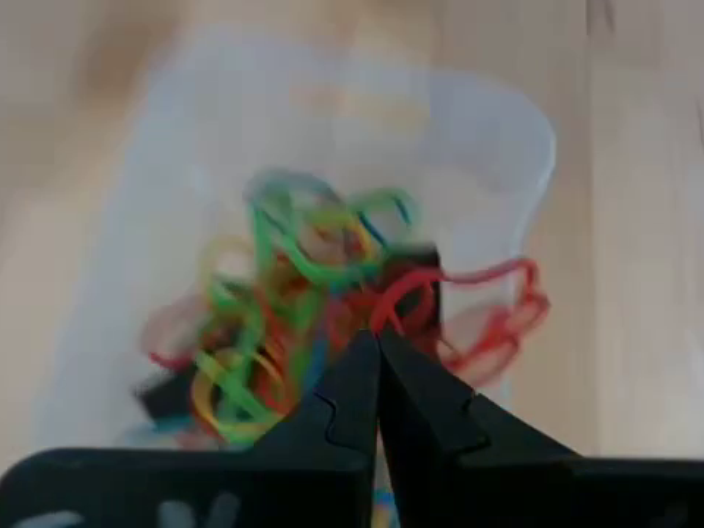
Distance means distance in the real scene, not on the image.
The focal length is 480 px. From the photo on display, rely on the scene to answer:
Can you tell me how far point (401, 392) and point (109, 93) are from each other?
245mm

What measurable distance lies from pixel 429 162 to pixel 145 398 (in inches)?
7.14

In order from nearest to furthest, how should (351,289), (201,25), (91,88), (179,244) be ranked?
(351,289) → (179,244) → (91,88) → (201,25)

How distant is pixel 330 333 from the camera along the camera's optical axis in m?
0.19

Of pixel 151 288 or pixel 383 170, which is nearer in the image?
pixel 151 288

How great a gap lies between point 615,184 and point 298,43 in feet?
0.64

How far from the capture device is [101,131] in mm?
238

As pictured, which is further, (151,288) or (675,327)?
(675,327)

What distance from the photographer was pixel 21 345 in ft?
0.65

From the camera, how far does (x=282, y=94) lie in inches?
10.31

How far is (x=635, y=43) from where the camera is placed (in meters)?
0.31

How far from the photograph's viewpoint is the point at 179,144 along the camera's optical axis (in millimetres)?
242

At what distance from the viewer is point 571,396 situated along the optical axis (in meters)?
0.23

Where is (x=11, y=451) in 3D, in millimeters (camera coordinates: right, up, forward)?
(-140, -77, 183)

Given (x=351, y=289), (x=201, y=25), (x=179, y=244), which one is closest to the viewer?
(x=351, y=289)

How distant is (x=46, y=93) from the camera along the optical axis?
0.24m

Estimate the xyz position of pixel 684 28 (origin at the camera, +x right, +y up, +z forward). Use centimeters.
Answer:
(21.5, 15.3, 32.5)

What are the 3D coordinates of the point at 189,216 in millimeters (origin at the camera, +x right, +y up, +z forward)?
(-80, 24, 229)

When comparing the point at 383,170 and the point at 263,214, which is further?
the point at 383,170

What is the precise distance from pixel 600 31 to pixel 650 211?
0.418ft

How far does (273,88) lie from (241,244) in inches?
3.76

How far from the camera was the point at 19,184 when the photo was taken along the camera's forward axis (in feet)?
0.73

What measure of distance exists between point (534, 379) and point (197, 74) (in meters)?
0.24
